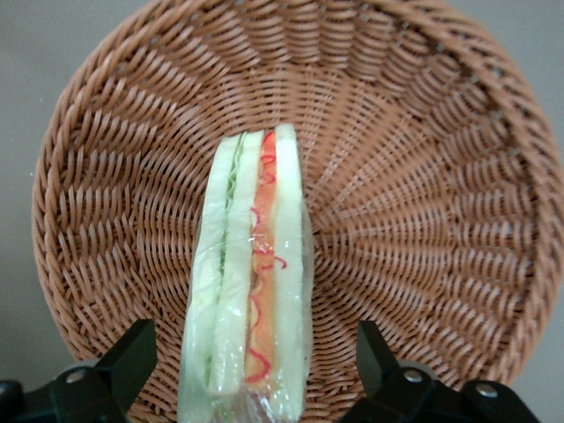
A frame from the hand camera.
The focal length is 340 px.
> As pictured, is the basket at pixel (423, 221) to the right or the left of the gripper fingers?
Right
> Which vertical direction in the frame gets the basket at pixel (423, 221) over to the sandwich at pixel (251, 292)?
Down
> Which is it in the photo: is the basket at pixel (423, 221) to the left or to the right of the sandwich at pixel (251, 292)?
Right
> The sandwich at pixel (251, 292) is the target. Does the basket at pixel (423, 221) need to go farther from the camera or closer to it to reach it? Answer with one word.
Closer
